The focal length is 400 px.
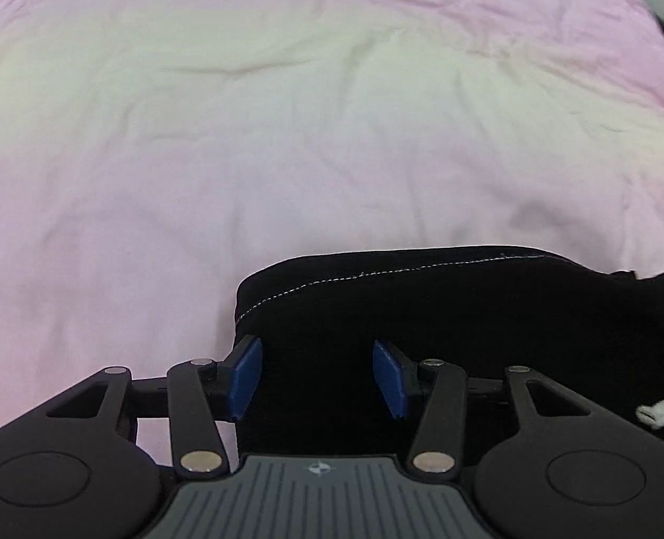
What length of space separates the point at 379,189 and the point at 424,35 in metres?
0.286

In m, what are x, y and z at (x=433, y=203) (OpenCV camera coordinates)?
(0.070, -0.045, 0.260)

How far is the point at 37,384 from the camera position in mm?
146

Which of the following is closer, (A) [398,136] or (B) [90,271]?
(B) [90,271]

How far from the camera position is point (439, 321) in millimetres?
154

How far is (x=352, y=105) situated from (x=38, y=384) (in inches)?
11.75

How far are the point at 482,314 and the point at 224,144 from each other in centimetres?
20.3

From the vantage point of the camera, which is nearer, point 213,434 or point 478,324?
point 213,434

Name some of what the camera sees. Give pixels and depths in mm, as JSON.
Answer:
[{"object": "pink bedspread", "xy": [211, 138], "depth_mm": 258}, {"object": "black pants", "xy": [450, 323], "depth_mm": 155}]

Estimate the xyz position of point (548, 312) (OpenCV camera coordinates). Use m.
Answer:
(0.101, 0.021, 0.161)

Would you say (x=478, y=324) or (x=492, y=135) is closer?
(x=478, y=324)

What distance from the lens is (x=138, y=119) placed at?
25.8 centimetres

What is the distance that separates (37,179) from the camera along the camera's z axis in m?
0.214

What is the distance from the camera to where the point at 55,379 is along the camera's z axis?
15.0 cm

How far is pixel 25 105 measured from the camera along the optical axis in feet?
0.817

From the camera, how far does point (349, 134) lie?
0.284m

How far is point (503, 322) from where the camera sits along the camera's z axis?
15.9 cm

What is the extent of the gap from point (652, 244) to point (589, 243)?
11.4cm
